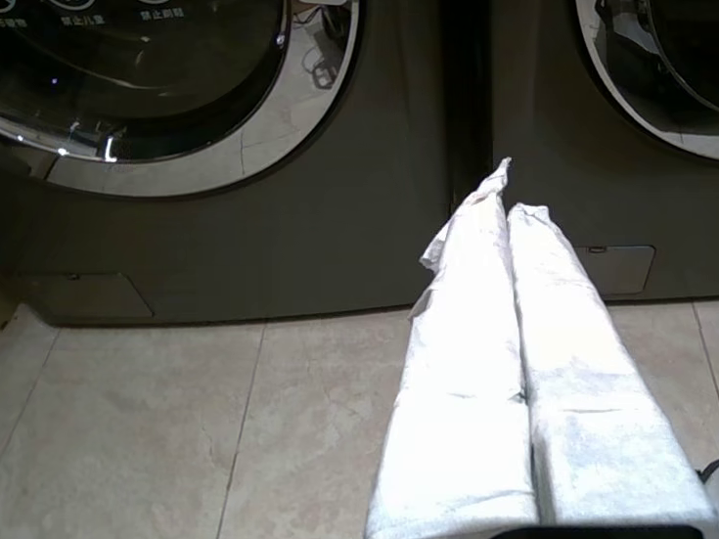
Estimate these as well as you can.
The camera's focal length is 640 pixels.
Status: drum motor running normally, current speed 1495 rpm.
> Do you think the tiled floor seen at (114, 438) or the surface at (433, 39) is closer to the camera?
the surface at (433, 39)
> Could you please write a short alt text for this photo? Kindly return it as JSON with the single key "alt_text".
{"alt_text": "Two white-wrapped gripper fingers held above a tiled floor in front of two dark front-loading machines"}
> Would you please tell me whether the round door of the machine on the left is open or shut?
The round door on the left machine appears to be shut.
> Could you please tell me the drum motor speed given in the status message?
The drum motor speed is given as 1495 rpm.
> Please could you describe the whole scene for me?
The camera looks down at the lower fronts of two dark machines with round glass doors, standing side by side on a pale tiled floor. Two long gripper fingers covered in white material reach in from the bottom of the view towards the gap between the machines.
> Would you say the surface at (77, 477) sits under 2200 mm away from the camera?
yes
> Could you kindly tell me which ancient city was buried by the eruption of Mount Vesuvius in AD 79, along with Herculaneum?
The city of Pompeii was buried along with Herculaneum.
